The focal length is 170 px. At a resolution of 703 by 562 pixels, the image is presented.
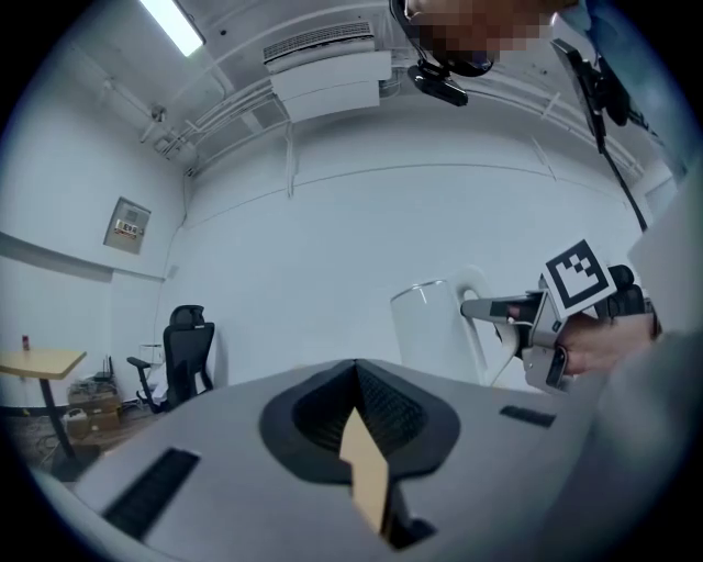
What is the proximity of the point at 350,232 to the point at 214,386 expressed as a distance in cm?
171.0

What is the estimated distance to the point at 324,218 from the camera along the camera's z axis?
1083 mm

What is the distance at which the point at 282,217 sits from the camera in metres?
1.149

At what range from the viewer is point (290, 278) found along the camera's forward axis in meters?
1.054

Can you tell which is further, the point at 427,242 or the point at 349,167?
the point at 349,167

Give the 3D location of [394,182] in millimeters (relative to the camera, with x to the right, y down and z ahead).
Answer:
(286, -687, 1043)

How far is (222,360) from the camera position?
1.058 meters

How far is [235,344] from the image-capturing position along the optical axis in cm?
105.5

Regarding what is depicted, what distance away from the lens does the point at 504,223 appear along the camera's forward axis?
0.866m

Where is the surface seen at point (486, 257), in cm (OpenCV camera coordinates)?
(81.6, -14.5, 86.2)

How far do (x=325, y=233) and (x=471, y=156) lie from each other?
1.335 meters

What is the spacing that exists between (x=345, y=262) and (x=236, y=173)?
5.352 feet

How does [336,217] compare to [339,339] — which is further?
[336,217]

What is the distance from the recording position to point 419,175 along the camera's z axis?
40.31 inches

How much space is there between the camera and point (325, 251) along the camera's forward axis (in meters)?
1.041

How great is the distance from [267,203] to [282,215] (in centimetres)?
23.2

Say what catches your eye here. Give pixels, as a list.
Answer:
- kettle (430, 330)

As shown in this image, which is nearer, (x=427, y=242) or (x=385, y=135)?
(x=427, y=242)
